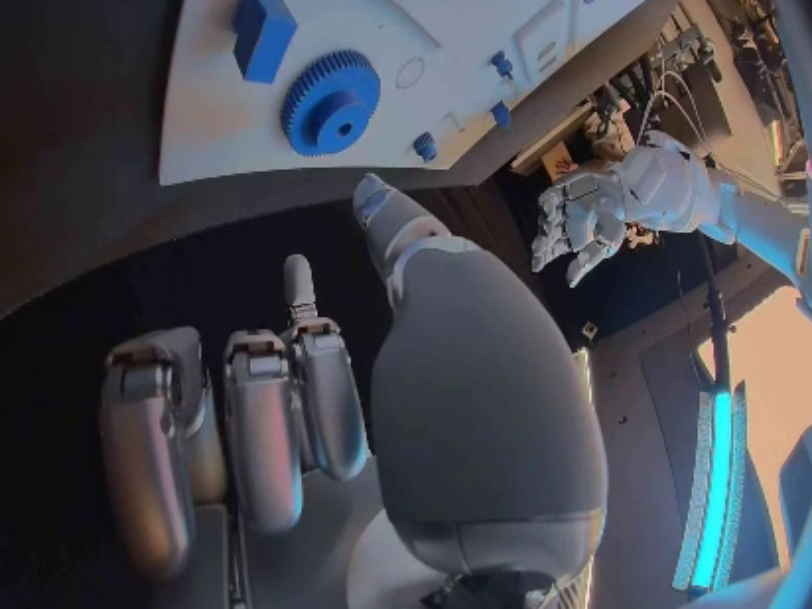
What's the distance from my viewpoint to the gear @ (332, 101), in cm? roughly 12 centimetres
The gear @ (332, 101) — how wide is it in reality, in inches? roughly 2 inches
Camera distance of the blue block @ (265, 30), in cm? roughly 6 centimetres
